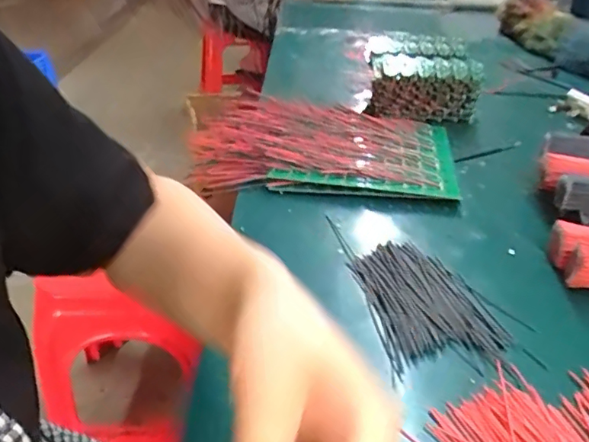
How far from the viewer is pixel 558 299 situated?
1.485ft

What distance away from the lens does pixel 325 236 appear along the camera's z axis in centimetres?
51.3

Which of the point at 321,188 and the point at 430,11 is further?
the point at 430,11

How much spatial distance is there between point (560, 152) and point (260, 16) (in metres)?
1.505

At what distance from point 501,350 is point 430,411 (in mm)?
86

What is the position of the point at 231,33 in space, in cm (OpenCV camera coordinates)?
(-24.4, -72.1, 202.0)

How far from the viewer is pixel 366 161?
608mm

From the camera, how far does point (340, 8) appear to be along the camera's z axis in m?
1.221

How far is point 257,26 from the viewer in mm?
1956

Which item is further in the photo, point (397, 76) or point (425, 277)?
point (397, 76)

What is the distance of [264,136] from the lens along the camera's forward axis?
24.96 inches

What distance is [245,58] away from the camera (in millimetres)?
2060

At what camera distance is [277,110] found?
0.696m

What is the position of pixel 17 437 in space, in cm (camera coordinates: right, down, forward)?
(-10.9, 8.5, 20.6)

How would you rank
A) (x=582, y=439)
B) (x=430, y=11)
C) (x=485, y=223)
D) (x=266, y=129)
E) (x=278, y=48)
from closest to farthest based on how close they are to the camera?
(x=582, y=439) < (x=485, y=223) < (x=266, y=129) < (x=278, y=48) < (x=430, y=11)

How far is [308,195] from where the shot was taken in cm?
56.9

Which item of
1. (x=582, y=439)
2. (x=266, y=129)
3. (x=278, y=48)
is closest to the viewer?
(x=582, y=439)

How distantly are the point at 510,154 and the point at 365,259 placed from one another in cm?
33.2

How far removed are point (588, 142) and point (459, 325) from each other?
301 millimetres

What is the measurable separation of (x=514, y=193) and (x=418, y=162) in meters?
0.120

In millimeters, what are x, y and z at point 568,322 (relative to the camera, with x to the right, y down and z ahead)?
(222, 82, 425)

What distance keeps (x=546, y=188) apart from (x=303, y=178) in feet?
0.856

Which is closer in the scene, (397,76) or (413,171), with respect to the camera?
(413,171)
